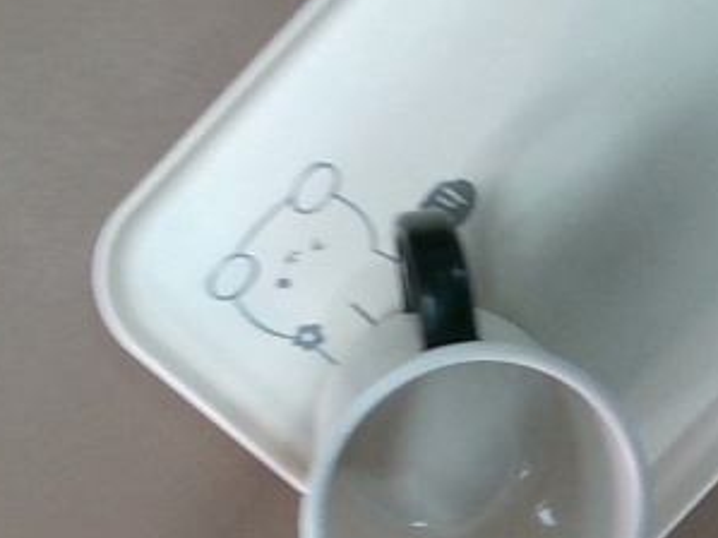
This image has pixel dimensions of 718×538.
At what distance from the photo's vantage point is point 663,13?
318 millimetres

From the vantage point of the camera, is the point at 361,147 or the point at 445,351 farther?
the point at 361,147

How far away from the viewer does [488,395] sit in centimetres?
33.1

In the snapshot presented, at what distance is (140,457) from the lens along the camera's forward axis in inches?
12.99

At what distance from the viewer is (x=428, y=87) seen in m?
0.32

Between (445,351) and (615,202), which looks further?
(615,202)

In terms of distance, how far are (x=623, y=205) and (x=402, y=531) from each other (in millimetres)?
141

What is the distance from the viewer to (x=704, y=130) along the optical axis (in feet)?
1.06

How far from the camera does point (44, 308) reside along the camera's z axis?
32.2 centimetres

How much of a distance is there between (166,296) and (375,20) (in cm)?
11.7

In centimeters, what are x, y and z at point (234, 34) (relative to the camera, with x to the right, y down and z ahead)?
(-4.1, -7.8, 31.4)

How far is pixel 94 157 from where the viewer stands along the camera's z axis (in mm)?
317

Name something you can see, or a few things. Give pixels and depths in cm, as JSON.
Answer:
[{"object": "cup", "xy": [479, 524], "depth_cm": 33.4}]

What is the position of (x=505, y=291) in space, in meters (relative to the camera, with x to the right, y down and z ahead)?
(0.052, 0.008, 0.328)

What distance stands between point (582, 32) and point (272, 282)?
13.7cm

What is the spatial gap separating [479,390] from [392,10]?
13.5 cm

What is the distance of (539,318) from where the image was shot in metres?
0.33
